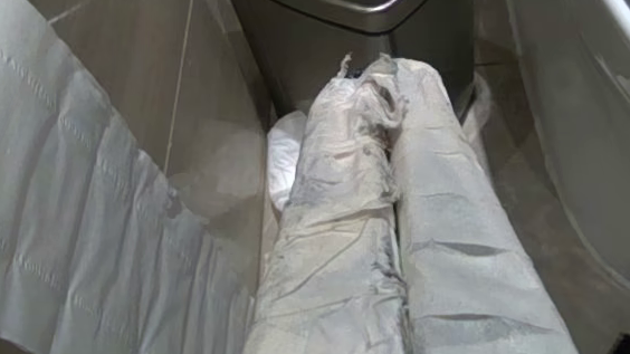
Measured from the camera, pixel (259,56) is 784 millimetres away.
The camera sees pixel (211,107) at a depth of 711 millimetres.
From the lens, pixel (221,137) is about 737 millimetres away.
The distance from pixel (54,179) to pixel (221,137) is 502 millimetres.
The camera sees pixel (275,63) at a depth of 777 millimetres.
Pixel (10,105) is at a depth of 215 millimetres.
